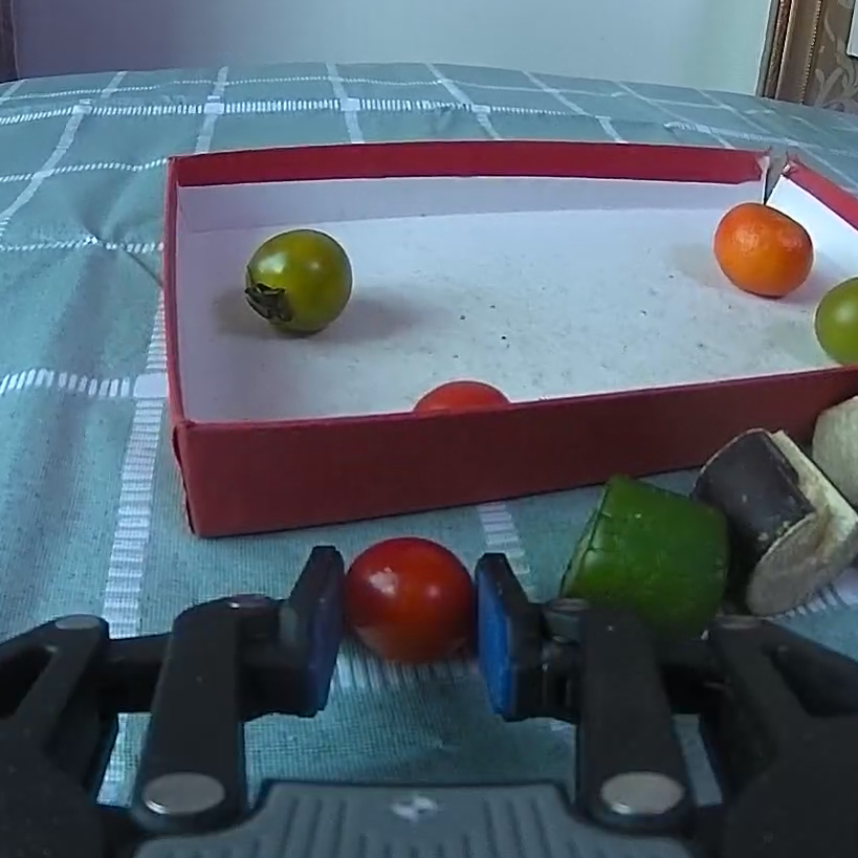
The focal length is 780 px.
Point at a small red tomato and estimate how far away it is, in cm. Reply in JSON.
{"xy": [410, 598], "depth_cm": 13.8}
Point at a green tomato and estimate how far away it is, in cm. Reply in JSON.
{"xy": [299, 282], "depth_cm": 23.9}
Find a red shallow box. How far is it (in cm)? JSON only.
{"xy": [554, 272], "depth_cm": 30.8}
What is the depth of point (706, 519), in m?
0.158
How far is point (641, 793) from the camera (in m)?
0.060
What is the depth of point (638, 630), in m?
0.097
